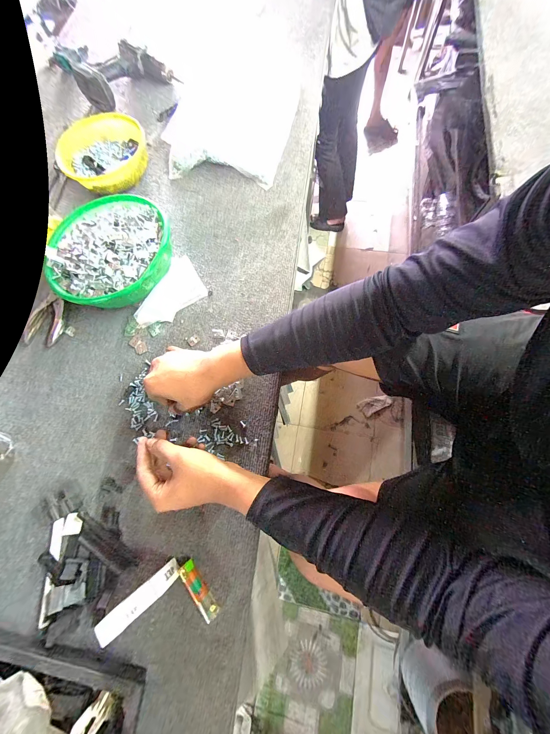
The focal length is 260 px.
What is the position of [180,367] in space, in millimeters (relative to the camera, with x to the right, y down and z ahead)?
(-132, 1, 357)

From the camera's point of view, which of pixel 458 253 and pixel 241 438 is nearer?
pixel 458 253

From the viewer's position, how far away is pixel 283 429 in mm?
1428

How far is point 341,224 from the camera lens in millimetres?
1745

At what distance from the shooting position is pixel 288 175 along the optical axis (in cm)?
58.7

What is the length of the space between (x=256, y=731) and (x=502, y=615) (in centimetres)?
170.6

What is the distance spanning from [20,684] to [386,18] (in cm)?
190.2

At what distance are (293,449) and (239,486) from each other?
1163 millimetres

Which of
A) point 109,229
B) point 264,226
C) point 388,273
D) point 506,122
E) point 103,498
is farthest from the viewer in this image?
point 506,122

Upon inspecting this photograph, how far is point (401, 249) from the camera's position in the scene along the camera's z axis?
1.743m

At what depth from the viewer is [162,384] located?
354 millimetres

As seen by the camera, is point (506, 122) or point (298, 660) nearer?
point (506, 122)

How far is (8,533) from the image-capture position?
405 mm

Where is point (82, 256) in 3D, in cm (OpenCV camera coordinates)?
(-33.2, -19.1, 44.3)

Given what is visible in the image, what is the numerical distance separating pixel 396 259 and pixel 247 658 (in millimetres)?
2097

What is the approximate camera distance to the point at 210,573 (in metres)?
0.373

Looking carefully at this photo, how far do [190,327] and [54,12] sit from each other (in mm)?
2196

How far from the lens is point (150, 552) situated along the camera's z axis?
38.9 cm

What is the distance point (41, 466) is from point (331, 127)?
171.4 centimetres

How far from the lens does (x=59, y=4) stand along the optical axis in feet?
4.274

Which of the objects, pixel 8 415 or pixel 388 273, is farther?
pixel 8 415

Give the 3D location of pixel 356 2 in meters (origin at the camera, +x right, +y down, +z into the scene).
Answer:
(0.270, -1.208, 0.852)

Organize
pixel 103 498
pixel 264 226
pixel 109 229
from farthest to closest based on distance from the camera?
pixel 264 226 → pixel 109 229 → pixel 103 498
